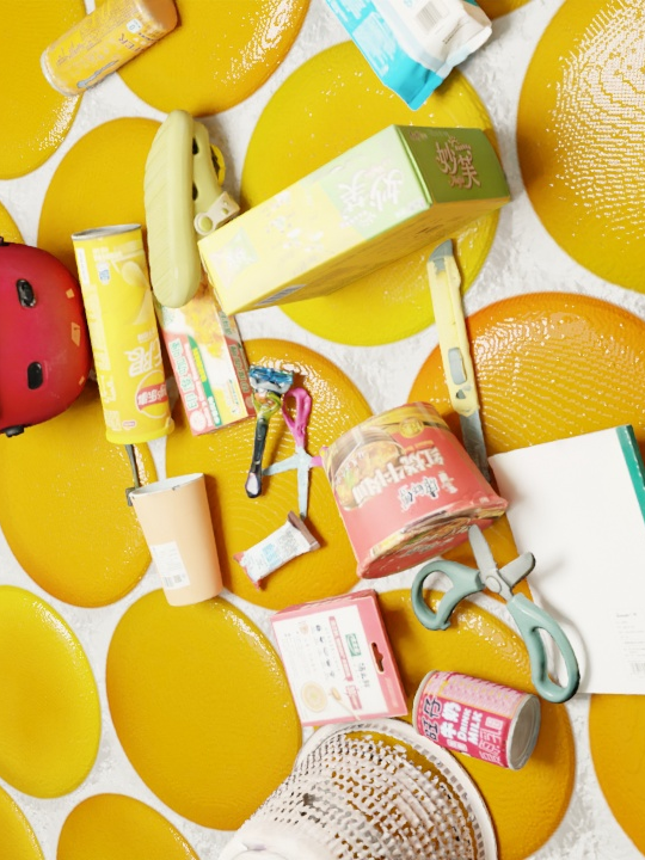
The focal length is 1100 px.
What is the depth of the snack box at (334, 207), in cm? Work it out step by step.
Edge pixels: (208, 282), (493, 148)
Actual size across the view ≈ 25.8 cm
Size in the image = √((493 − 208)² + (282 − 148)²) = 315 px
Distance from the camera = focal length × actual size ÷ size in the image = 1100 × 25.8 ÷ 315 = 90.1 cm
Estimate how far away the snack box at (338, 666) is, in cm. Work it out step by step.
Edge pixels: (321, 600), (353, 722)
Actual size across the view ≈ 11.9 cm
Size in the image = √((353 − 321)² + (722 − 600)²) = 126 px
Distance from the camera = focal length × actual size ÷ size in the image = 1100 × 11.9 ÷ 126 = 103.9 cm
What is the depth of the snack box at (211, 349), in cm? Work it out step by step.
Edge pixels: (201, 283), (241, 421)
Actual size across the view ≈ 14.4 cm
Size in the image = √((241 − 201)² + (421 − 283)²) = 144 px
Distance from the camera = focal length × actual size ÷ size in the image = 1100 × 14.4 ÷ 144 = 110.0 cm
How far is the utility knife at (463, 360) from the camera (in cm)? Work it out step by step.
Edge pixels: (443, 241), (480, 472)
Actual size across the view ≈ 20.1 cm
Size in the image = √((480 − 443)² + (472 − 241)²) = 234 px
Distance from the camera = focal length × actual size ÷ size in the image = 1100 × 20.1 ÷ 234 = 94.5 cm
